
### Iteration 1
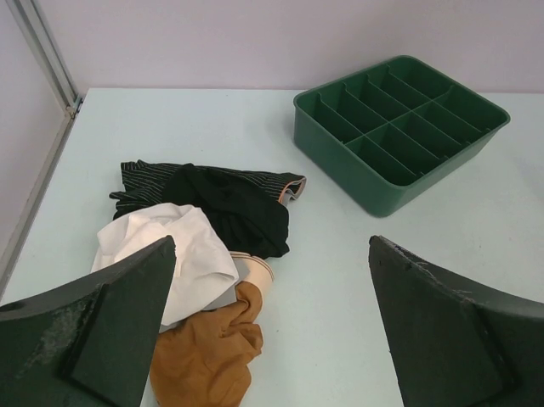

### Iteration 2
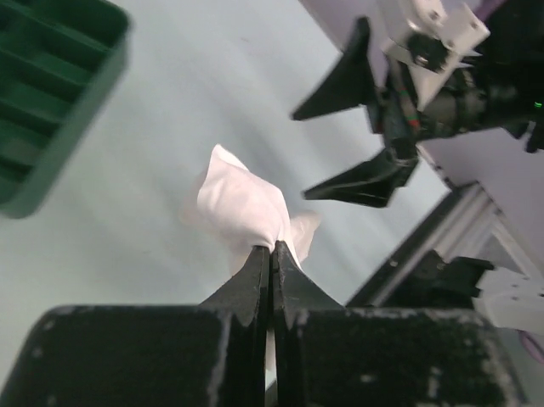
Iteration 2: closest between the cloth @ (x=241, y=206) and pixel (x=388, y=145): cloth @ (x=241, y=206)
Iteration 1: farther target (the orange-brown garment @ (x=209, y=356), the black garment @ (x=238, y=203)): black garment
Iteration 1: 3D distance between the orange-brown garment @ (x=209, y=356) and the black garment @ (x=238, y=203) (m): 0.178
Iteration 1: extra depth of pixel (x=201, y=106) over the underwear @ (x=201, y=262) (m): 0.279
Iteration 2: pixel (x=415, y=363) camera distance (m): 0.030
